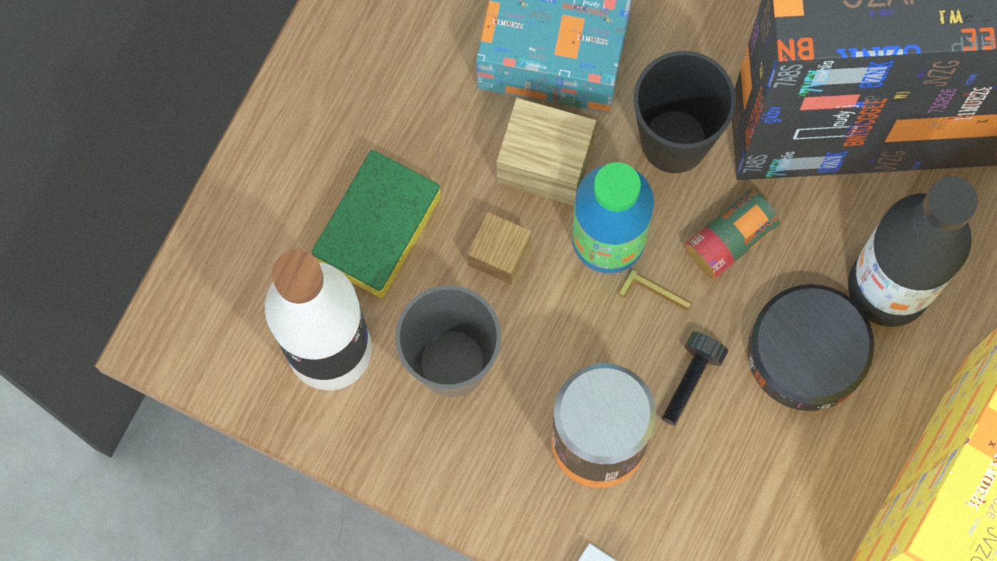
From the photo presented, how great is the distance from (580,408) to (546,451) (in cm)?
12.4

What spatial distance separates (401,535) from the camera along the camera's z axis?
241.8cm

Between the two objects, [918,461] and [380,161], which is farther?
[380,161]

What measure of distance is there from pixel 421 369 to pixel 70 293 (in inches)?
23.72

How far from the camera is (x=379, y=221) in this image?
1.529 metres

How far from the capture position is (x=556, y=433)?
1.417m

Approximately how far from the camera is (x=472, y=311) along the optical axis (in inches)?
58.33

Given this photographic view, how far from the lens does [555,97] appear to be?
156.2cm

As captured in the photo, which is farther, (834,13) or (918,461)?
(918,461)

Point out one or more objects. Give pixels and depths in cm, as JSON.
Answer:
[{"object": "block", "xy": [545, 151], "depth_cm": 150.9}, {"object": "hex key", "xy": [653, 288], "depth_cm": 153.9}]

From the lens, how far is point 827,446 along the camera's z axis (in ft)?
4.980

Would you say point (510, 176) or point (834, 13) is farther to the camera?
point (510, 176)

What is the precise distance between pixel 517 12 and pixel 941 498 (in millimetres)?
499

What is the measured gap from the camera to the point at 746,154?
1499 millimetres

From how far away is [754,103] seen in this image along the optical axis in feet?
4.703

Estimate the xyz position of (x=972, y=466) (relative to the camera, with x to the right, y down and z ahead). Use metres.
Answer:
(0.264, 0.104, 1.213)

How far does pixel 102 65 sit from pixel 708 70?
570 millimetres

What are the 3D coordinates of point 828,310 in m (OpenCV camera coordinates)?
(0.228, 0.020, 1.504)
